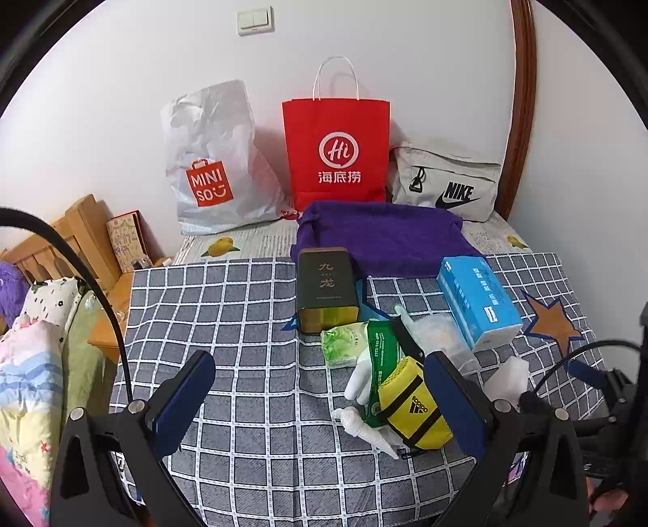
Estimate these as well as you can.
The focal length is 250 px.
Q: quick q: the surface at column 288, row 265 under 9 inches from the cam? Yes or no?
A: no
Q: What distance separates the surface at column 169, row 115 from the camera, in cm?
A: 32.2 centimeters
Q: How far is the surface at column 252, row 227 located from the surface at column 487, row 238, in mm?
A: 578 millimeters
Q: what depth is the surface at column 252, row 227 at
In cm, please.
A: 55.4 centimeters
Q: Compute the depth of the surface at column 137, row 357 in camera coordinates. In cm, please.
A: 30.4 centimeters
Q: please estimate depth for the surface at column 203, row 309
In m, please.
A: 0.380 meters
